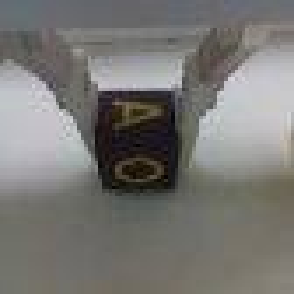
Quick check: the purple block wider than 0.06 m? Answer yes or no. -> no
